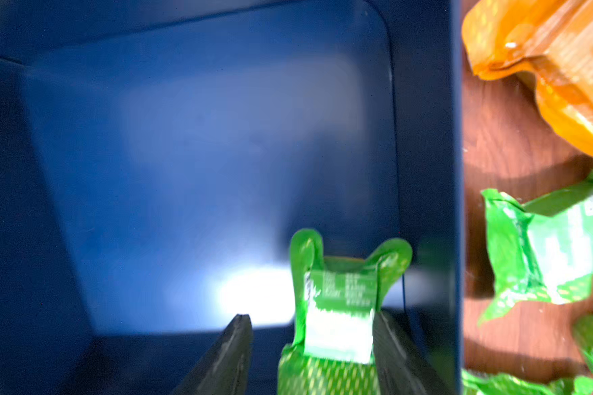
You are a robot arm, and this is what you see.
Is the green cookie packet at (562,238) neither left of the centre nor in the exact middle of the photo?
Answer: Yes.
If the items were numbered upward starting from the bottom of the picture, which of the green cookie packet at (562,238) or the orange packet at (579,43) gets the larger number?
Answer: The orange packet.
